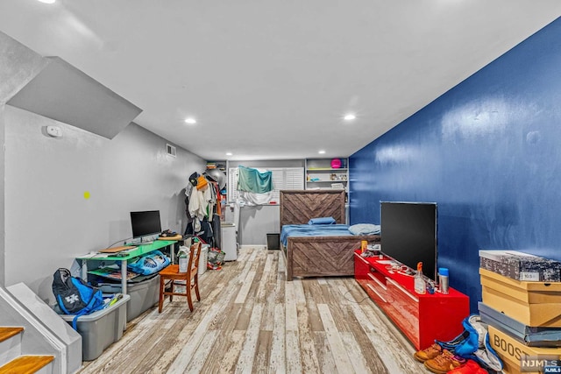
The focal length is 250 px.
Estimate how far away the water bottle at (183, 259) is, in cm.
312.3
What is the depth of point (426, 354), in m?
2.072
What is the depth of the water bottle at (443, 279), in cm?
221.9
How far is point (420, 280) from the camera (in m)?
2.279
